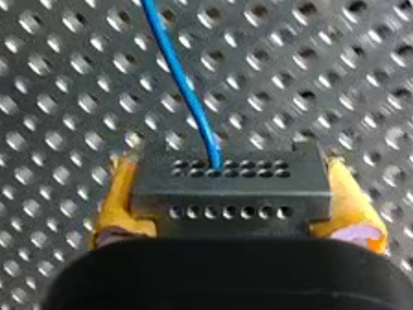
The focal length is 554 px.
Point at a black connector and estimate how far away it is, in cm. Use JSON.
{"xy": [229, 177], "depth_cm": 11.7}
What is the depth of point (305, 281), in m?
0.08
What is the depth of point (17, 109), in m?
0.27
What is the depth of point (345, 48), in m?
0.23
